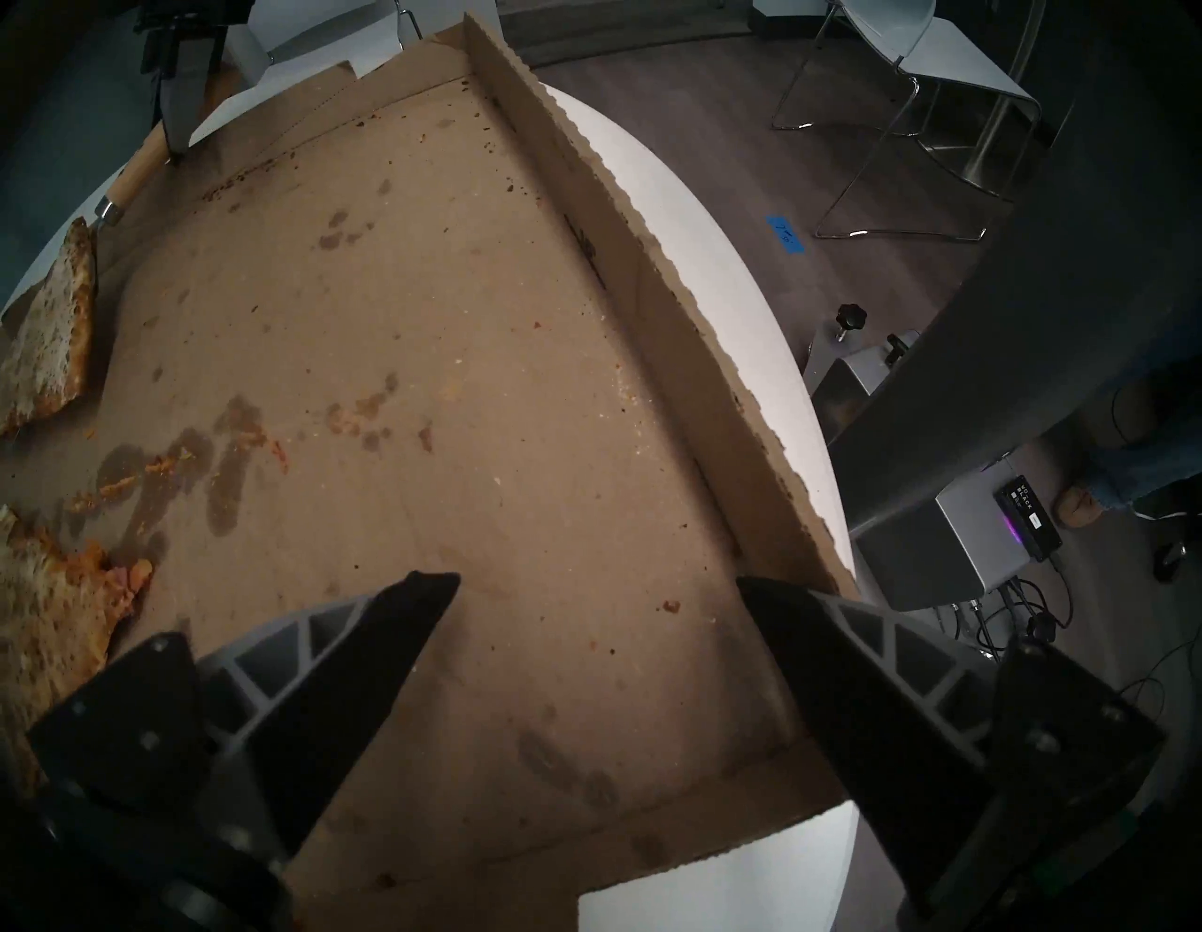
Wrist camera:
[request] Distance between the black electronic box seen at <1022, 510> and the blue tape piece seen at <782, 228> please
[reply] 99.3 centimetres
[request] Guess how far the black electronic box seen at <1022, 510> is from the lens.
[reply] 50.3 centimetres
